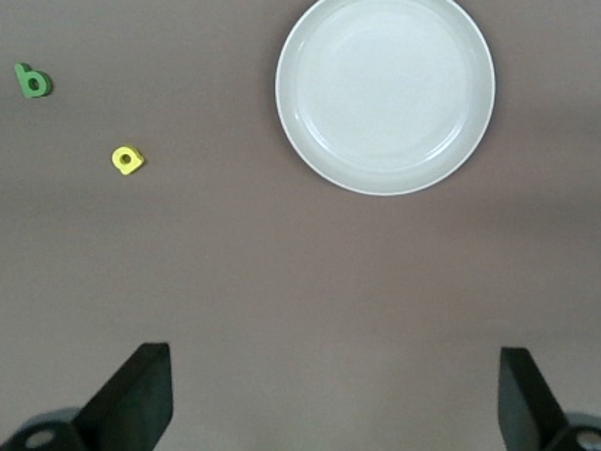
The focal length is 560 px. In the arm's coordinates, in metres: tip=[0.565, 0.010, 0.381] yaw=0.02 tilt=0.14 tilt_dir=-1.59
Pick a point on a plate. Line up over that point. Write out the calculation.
Plate: at (384, 67)
Where the gripper would land: (363, 116)
Offset right in the picture: about 0.021 m
Offset up in the picture: about 0.047 m
Picture right, in the arm's axes = (cos(yaw), sin(yaw)) = (cos(0.02), sin(0.02)) = (1.000, 0.020)
Picture up, in the arm's axes = (-sin(yaw), cos(yaw)) = (-0.020, 1.000)
Move = offset right * picture right + offset up * picture up = 0.021 * (1.000, 0.020) + 0.047 * (-0.020, 1.000) = (0.020, 0.047) m
Goal = tip + move = (0.565, 0.010) + (0.020, 0.047) = (0.585, 0.057) m
Length of the move = sqrt(0.020^2 + 0.047^2) = 0.051 m
Lined up before the move (within 0.02 m)? 0.051 >= 0.02, so no
